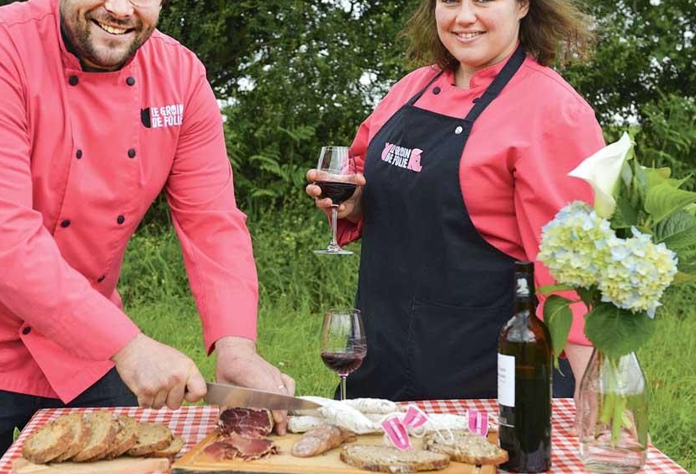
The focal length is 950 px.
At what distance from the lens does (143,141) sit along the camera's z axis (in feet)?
8.78

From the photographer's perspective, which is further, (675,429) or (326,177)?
(675,429)

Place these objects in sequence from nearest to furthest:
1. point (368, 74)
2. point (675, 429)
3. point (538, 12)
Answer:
point (538, 12) → point (675, 429) → point (368, 74)

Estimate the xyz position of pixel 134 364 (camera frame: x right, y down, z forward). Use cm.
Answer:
(-49, 30, 218)

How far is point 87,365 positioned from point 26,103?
28.5 inches

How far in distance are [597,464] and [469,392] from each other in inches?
31.6

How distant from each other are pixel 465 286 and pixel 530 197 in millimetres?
367

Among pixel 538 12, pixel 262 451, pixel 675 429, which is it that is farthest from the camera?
pixel 675 429

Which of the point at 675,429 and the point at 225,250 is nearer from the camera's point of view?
the point at 225,250

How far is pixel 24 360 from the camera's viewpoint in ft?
8.31

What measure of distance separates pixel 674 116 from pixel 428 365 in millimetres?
5531

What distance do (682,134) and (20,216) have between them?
637 centimetres

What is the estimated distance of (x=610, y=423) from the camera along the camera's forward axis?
2054mm

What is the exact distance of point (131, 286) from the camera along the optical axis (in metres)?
6.76

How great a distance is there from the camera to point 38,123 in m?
2.47

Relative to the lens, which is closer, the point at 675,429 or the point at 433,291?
the point at 433,291

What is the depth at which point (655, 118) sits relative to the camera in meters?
7.71

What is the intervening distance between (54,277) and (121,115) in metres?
0.60

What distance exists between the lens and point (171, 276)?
677cm

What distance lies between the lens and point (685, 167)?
764 centimetres

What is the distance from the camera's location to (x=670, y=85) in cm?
816

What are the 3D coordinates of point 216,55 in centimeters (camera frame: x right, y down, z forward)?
(-111, -153, 790)

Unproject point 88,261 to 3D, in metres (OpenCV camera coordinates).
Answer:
(-0.73, 0.07, 2.65)
